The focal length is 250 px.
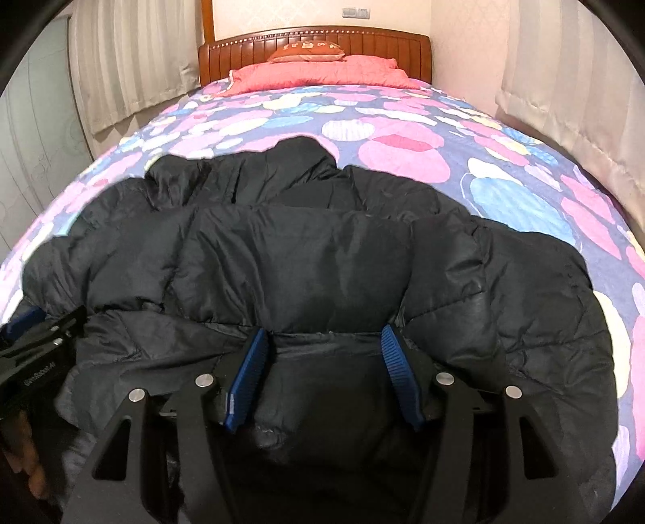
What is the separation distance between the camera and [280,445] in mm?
79

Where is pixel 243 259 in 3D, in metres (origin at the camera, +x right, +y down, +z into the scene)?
(-0.044, -0.006, 0.126)

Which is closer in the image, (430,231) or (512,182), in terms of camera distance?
(430,231)

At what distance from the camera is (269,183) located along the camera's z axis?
0.181m

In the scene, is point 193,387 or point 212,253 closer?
point 193,387

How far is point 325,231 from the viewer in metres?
0.127

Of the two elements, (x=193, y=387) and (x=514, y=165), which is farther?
(x=514, y=165)

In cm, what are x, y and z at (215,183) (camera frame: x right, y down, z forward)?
(-9.5, -7.6, 18.8)

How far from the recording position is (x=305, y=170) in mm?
186

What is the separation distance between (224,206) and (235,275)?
0.156ft

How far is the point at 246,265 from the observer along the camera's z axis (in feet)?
0.412

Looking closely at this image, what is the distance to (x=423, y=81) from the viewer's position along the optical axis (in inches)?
43.47

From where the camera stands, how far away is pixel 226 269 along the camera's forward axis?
0.126 meters

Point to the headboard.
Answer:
[376,44]

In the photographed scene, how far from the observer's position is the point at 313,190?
173 millimetres

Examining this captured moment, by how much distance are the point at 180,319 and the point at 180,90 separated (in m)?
1.838

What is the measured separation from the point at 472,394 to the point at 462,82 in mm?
1333

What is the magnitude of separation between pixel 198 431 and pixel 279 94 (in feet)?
2.930
